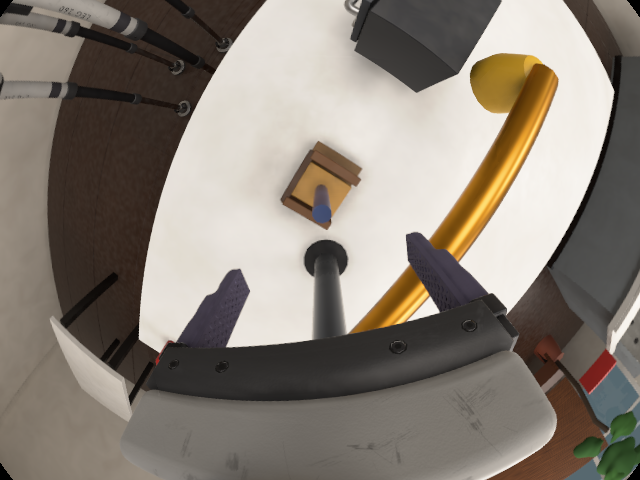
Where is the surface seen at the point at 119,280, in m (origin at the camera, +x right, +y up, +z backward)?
(-1.751, -0.354, -1.505)

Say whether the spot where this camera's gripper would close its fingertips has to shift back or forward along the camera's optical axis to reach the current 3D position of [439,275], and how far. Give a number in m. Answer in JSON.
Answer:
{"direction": "back", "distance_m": 0.056}

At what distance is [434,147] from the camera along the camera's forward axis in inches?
16.87

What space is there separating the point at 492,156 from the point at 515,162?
2.2 centimetres

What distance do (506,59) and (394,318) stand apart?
1.018 ft

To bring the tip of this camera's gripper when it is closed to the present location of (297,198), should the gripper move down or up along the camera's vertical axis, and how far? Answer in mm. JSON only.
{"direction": "up", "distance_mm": 90}

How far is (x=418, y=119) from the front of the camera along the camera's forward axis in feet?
1.34

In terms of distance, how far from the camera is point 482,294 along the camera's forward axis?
0.07 metres

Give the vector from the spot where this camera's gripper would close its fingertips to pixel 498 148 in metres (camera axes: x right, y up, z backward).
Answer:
(0.153, 0.096, 0.000)

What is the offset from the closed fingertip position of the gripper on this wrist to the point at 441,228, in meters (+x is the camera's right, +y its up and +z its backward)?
(0.103, 0.026, -0.034)

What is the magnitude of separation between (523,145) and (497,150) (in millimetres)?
27

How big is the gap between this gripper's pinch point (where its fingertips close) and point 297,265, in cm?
38.8

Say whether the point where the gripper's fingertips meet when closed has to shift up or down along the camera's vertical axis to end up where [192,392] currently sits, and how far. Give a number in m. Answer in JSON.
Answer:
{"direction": "down", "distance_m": 0.027}

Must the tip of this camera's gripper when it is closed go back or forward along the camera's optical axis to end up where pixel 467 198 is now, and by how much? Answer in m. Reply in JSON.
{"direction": "forward", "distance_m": 0.019}

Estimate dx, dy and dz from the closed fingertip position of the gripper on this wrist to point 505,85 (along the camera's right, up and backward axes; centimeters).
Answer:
(20.3, 18.7, -0.9)

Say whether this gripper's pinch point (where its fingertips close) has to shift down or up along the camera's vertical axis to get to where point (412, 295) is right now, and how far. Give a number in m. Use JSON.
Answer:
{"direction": "down", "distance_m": 0.033}

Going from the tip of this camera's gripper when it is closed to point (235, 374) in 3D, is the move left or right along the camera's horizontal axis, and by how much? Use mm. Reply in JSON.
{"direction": "left", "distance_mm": 26}

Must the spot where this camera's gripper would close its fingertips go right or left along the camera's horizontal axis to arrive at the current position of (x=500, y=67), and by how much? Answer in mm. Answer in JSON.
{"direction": "right", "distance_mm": 199}

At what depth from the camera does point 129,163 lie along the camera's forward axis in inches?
45.11

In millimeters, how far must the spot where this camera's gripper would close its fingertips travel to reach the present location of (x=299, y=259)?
380
